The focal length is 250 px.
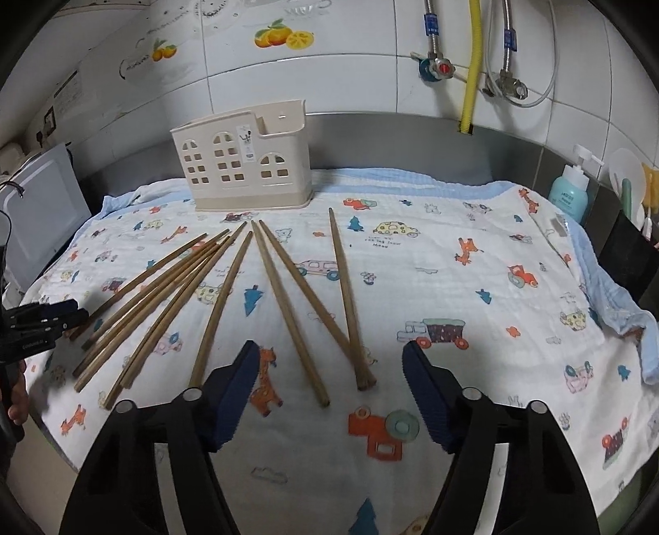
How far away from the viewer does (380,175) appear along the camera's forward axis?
39.7cm

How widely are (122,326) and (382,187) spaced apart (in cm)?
39.5

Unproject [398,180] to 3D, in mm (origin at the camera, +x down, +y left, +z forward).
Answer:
(-168, -116, 391)

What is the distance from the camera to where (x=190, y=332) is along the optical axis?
194 mm

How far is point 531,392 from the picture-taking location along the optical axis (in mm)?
132

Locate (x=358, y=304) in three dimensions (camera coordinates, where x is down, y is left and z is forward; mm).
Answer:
(21, -25, 209)

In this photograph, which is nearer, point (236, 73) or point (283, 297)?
point (283, 297)

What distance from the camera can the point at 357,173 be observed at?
1.307ft

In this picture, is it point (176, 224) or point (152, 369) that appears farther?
point (176, 224)

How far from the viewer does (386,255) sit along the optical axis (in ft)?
0.827

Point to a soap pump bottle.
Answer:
(570, 193)

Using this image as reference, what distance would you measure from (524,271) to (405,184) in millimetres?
238

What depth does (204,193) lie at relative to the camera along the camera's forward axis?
1.101 ft

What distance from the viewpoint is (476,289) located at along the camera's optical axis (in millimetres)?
210

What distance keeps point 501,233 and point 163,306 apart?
16.07 inches

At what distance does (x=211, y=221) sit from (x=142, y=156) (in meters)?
0.307

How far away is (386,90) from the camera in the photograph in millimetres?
326

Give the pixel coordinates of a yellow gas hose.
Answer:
[473,61]

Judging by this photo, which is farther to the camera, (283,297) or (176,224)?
(176,224)
